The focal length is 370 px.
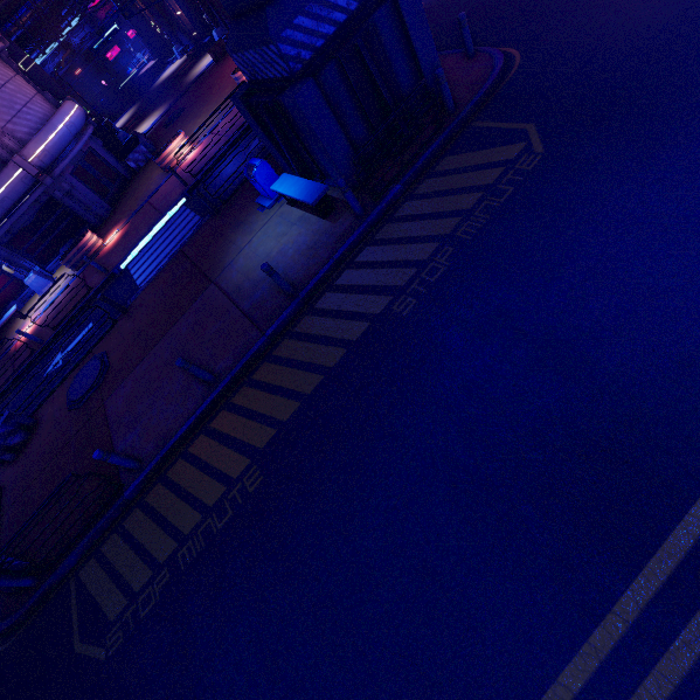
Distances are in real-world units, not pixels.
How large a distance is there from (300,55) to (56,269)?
21612 millimetres

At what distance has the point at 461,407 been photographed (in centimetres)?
595

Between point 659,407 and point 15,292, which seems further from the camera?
point 15,292

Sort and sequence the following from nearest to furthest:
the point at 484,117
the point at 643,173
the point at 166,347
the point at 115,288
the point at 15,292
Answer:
the point at 643,173, the point at 484,117, the point at 166,347, the point at 115,288, the point at 15,292

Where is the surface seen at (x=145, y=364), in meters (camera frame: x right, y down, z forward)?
(-6.22, 0.42, 11.28)

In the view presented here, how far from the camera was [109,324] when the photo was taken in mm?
14680

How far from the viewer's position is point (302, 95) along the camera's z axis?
820cm

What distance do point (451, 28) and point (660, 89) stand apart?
821cm

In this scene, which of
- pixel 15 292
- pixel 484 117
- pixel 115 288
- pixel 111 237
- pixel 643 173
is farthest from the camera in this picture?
pixel 15 292

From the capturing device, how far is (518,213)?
23.7ft

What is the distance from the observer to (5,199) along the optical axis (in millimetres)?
18783

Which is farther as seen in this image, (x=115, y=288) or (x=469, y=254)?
(x=115, y=288)

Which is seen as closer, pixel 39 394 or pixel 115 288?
pixel 39 394

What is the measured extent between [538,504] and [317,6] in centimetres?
1056

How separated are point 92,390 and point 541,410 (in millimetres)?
12964

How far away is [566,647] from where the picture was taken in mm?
4091

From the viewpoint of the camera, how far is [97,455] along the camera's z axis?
819 centimetres

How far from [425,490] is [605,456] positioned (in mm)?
2366

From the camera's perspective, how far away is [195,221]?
605 inches

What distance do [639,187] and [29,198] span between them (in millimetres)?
26120

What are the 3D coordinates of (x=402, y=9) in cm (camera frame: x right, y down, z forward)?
(122, -791, 862)

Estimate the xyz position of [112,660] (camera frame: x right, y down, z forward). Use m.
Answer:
(-4.39, 5.74, 6.91)

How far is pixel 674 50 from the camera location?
724 cm
